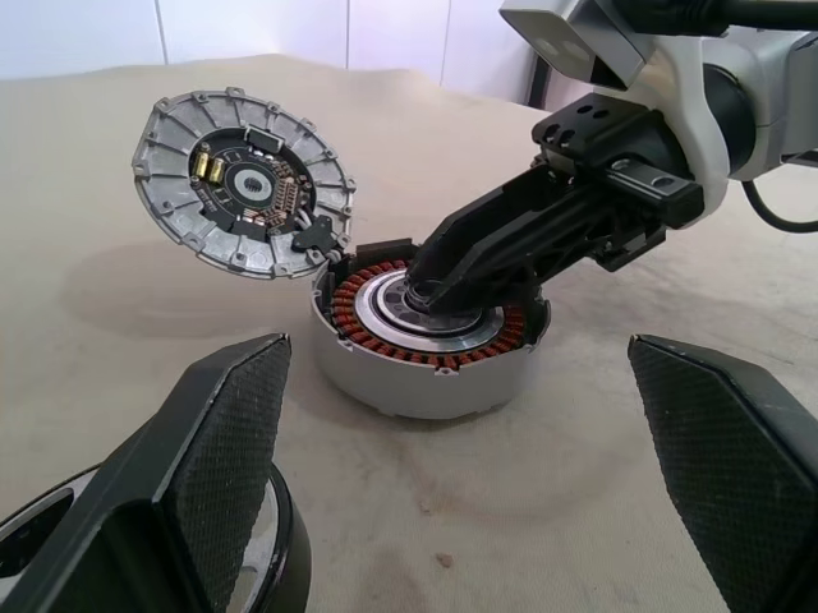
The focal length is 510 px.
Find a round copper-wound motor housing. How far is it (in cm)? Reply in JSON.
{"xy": [407, 363], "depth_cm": 15.9}
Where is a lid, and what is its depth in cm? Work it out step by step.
Pixel: (237, 178)
Endpoints: (140, 140), (349, 228)
Span in the image = √((349 − 140)² + (228 − 140)²) = 227 px
True span ≈ 7.5 cm
Depth = focal length × true span / span in the image = 510 × 7.5 / 227 = 16.9 cm
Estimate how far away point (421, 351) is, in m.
0.168
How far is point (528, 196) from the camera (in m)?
0.194
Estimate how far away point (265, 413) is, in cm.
8.9
